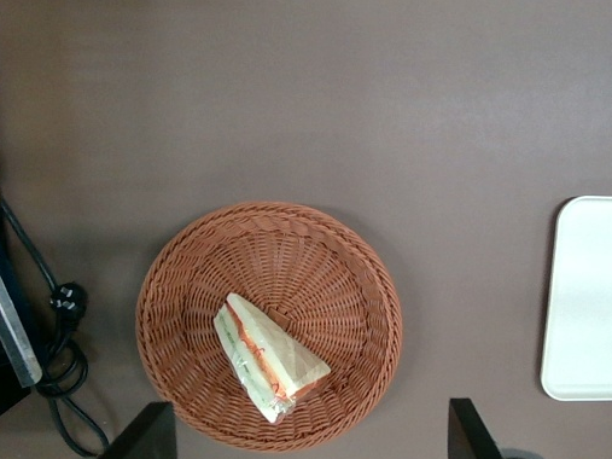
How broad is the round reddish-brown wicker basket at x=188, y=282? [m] The round reddish-brown wicker basket at x=188, y=282 is approximately 0.290 m in width.
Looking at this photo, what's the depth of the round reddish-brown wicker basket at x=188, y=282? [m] From the lens, the round reddish-brown wicker basket at x=188, y=282 is about 0.540 m away.
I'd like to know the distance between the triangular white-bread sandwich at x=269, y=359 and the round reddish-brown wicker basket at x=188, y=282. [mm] distance from the triangular white-bread sandwich at x=269, y=359 to the round reddish-brown wicker basket at x=188, y=282 is roughly 145 mm
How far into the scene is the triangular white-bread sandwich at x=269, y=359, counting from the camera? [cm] Along the camera's viewing axis, the triangular white-bread sandwich at x=269, y=359 is 47.7 cm out.
